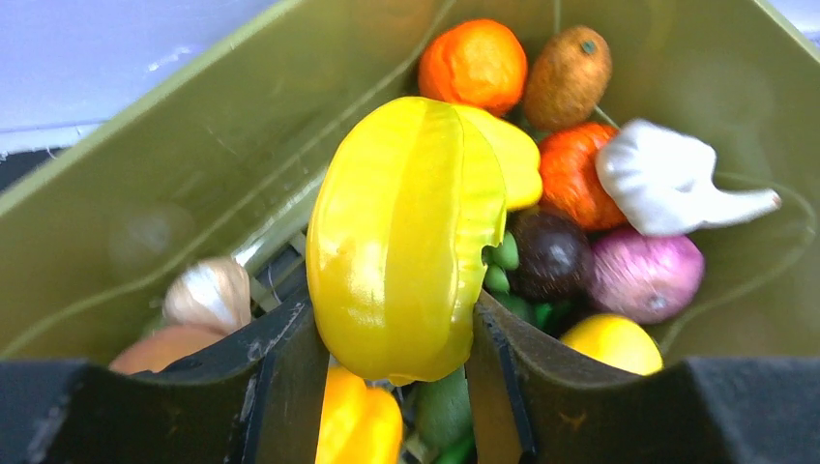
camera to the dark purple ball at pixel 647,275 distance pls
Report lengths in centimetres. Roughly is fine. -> The camera is 26 cm from the dark purple ball at pixel 647,275.
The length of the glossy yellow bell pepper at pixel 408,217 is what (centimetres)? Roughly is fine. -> Roughly 9 cm.
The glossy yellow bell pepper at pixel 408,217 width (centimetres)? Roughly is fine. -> The glossy yellow bell pepper at pixel 408,217: about 5 cm.
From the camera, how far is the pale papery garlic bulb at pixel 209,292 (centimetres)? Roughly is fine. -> Roughly 21 cm from the viewpoint.
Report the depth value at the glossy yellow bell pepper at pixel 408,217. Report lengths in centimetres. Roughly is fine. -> I'd say 11 cm.
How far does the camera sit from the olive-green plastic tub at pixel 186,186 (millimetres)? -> That's 182 mm.
